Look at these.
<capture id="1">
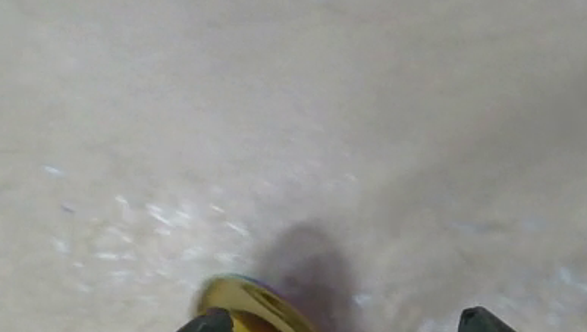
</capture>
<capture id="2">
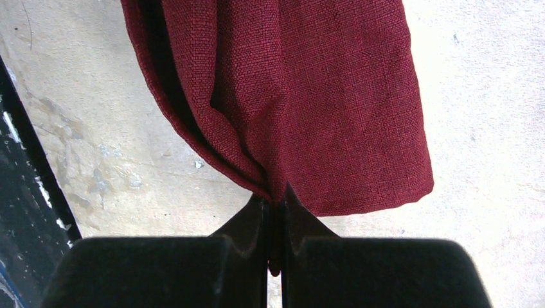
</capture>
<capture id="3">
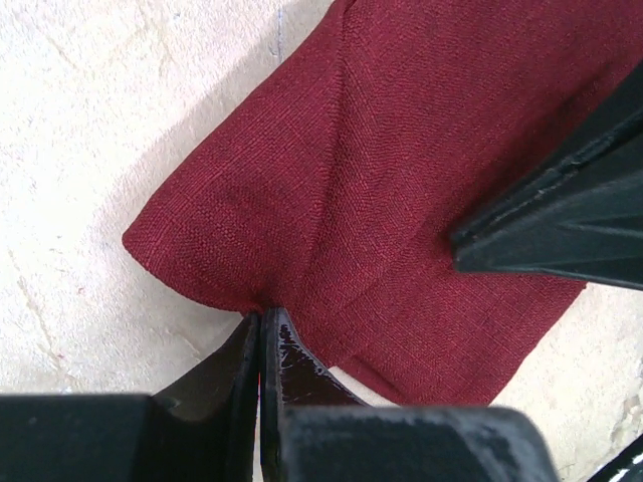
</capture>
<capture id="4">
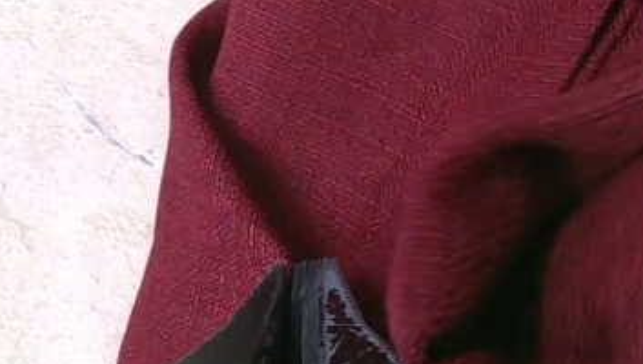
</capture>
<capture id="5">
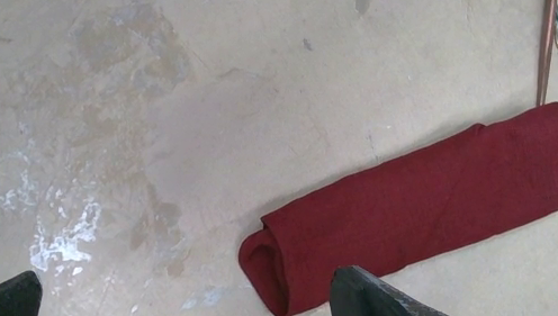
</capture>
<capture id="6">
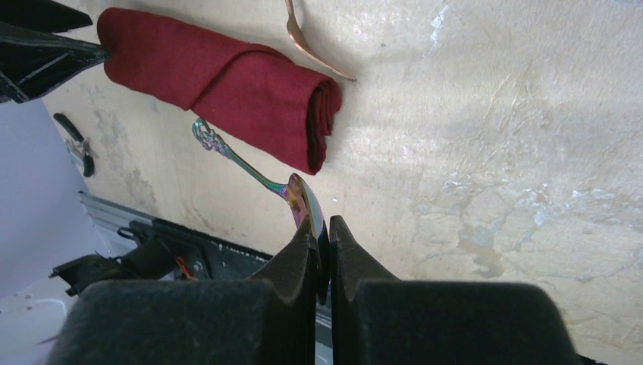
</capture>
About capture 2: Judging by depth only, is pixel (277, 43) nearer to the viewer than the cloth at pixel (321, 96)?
yes
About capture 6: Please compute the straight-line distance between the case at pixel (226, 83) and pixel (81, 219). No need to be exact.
About 61 centimeters.
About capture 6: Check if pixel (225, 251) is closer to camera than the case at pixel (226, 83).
no
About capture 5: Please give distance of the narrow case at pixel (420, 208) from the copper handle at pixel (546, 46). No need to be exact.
Around 20 centimeters.
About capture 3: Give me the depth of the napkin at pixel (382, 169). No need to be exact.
I'd estimate 15 centimeters.
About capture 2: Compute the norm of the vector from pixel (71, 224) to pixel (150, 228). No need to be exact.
Approximately 6 centimeters.
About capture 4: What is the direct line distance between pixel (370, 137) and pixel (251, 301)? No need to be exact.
The distance is about 5 centimeters.
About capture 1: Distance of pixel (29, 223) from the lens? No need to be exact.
The camera is 23 centimeters from pixel (29, 223).
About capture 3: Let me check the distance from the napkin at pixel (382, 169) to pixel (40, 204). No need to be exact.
It comes to 11 centimeters.
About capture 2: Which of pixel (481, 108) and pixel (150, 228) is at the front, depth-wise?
Should be pixel (481, 108).
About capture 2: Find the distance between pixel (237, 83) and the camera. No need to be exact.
It's roughly 11 centimeters from the lens.
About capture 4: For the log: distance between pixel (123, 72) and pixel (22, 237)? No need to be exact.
Close to 5 centimeters.
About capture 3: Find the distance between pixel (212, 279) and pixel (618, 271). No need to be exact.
Roughly 13 centimeters.
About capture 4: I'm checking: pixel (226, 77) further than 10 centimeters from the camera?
yes
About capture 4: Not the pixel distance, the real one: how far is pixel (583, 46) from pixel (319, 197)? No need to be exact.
Approximately 6 centimeters.
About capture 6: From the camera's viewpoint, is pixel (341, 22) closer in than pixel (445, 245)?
yes
